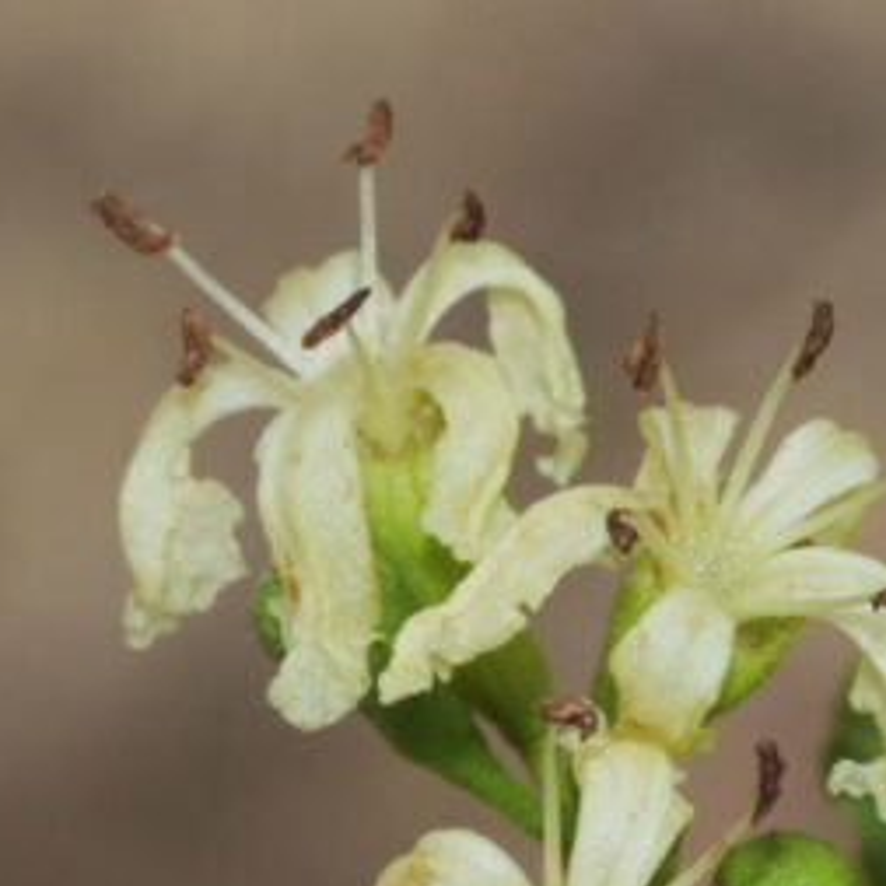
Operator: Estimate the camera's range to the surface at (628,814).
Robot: Roughly 95 mm
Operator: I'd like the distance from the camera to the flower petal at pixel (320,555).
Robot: Roughly 98 mm
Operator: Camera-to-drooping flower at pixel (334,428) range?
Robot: Roughly 100 mm
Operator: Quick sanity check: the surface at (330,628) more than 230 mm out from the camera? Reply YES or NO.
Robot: NO
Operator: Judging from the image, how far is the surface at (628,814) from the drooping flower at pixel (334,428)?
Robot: Roughly 12 mm
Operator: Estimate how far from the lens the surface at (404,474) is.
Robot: Roughly 100 mm
